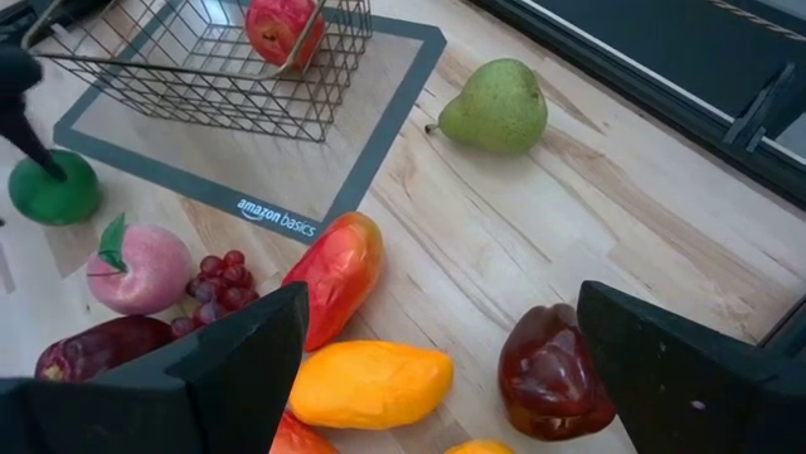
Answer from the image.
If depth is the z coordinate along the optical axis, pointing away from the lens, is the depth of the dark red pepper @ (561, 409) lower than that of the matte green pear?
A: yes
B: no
A
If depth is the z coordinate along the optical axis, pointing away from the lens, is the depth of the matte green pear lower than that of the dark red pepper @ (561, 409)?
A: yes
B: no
B
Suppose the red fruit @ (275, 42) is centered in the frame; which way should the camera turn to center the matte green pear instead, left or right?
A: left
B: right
B
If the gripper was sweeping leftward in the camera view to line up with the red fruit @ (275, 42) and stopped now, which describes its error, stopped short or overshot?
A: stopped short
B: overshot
A
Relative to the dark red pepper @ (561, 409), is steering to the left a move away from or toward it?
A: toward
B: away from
B
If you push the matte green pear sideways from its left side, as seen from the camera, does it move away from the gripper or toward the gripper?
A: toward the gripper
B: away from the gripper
B
